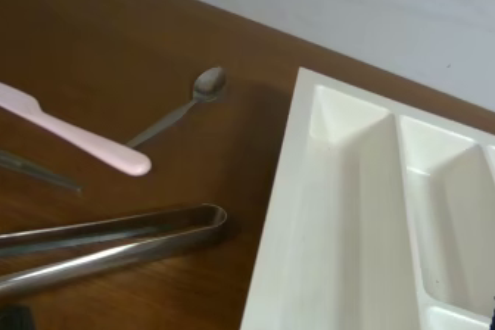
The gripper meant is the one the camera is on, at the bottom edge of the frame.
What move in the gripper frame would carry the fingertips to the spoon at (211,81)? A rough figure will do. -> left: 54 mm / down: 66 mm / forward: 377 mm
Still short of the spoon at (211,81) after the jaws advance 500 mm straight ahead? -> no
